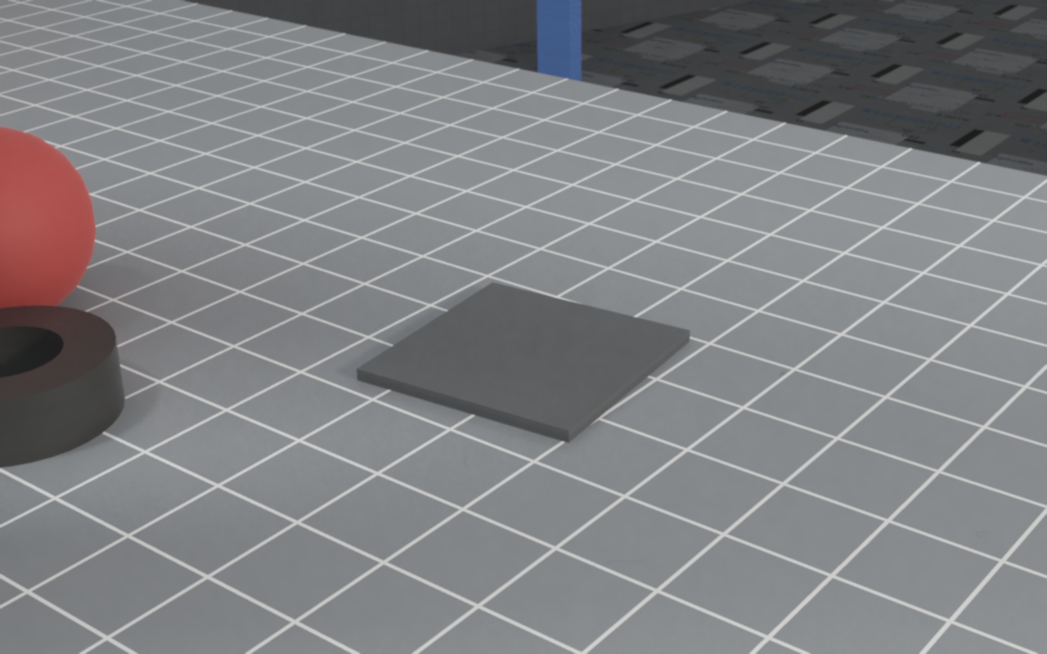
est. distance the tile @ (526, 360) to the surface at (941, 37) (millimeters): 3242
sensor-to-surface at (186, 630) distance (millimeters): 331
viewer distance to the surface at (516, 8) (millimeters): 3446
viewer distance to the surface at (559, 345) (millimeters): 446
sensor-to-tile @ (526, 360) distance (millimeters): 437
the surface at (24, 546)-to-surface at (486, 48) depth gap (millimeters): 3079
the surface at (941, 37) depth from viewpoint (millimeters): 3466
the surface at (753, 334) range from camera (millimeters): 458
